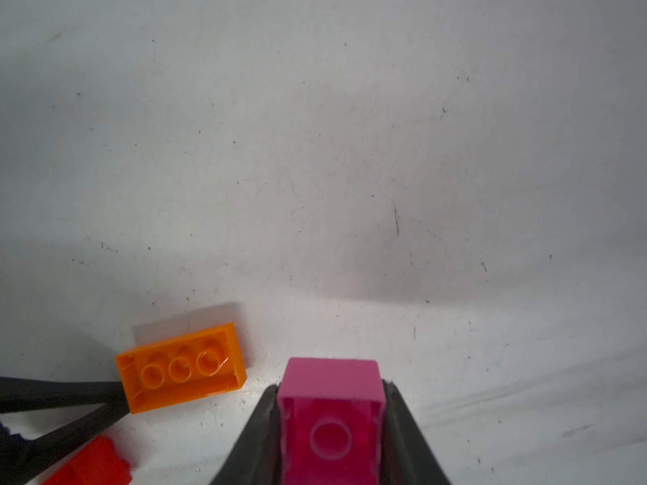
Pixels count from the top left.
Using the pink brick at [330, 394] as the anchor, say whether the orange lego brick at [183, 369] is right or left of it in the image.
A: right
B: left

B

Select farther or closer: relative to the camera, which way must the pink brick at [330, 394] move to reach the orange lego brick at [183, 369]?
A: farther
B: closer

A

With the gripper camera view in mind, would the orange lego brick at [183, 369] be narrower than 2cm?
A: No
B: Yes

A

